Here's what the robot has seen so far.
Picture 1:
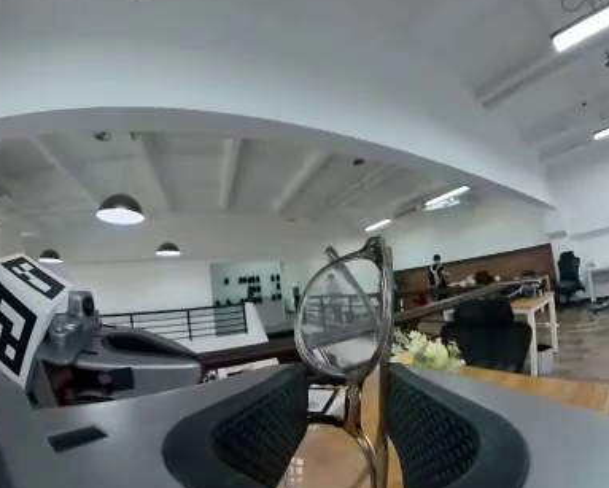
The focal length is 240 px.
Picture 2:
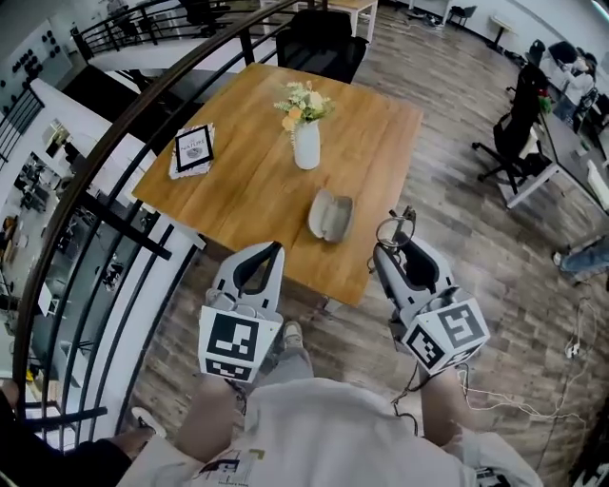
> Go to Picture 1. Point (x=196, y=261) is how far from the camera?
about 6.10 meters
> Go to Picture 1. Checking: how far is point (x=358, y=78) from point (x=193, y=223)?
about 5.61 meters
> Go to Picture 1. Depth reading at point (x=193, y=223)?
about 6.09 meters
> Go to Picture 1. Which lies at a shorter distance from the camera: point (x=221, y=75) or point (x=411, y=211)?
point (x=221, y=75)
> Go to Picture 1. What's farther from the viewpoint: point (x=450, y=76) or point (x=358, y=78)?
point (x=450, y=76)
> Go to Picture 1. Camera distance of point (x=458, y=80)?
about 2.19 meters
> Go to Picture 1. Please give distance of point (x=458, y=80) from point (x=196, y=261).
about 6.50 meters
